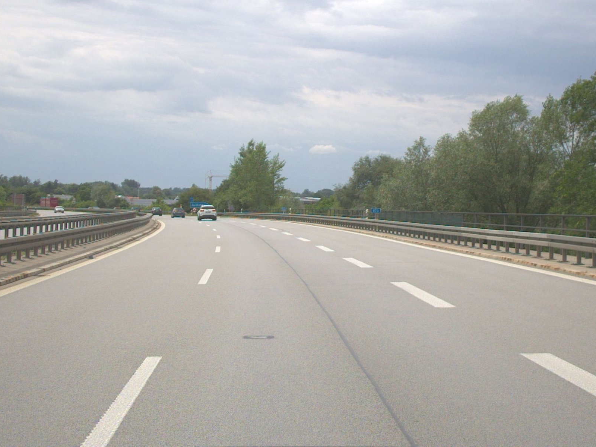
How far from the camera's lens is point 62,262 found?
30940 mm

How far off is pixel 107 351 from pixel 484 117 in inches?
2602

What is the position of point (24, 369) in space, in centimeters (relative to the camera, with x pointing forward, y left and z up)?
(1164, 250, -132)

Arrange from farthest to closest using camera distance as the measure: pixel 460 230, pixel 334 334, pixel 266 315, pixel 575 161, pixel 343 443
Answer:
1. pixel 575 161
2. pixel 460 230
3. pixel 266 315
4. pixel 334 334
5. pixel 343 443

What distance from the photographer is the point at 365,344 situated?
13.6m

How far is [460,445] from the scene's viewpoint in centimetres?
793

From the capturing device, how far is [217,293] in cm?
2130

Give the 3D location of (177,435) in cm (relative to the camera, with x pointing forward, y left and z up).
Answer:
(839, 79, -138)

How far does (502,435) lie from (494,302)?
36.0 feet

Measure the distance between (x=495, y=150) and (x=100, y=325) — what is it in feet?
208

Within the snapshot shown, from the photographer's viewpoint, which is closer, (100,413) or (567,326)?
(100,413)

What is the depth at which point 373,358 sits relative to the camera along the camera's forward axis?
12.4 m

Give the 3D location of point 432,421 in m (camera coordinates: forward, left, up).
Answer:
(8.82, -0.93, -1.36)

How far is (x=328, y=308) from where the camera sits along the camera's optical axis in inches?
719

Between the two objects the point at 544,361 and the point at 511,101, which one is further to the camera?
the point at 511,101

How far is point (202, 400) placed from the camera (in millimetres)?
9786

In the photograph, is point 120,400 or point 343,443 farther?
point 120,400

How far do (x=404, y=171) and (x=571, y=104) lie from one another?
1082 centimetres

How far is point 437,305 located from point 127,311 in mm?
4459

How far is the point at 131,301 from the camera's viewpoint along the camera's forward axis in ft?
64.2

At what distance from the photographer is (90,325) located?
15.7 m

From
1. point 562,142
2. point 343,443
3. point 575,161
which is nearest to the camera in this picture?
point 343,443

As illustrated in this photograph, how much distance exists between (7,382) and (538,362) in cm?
483
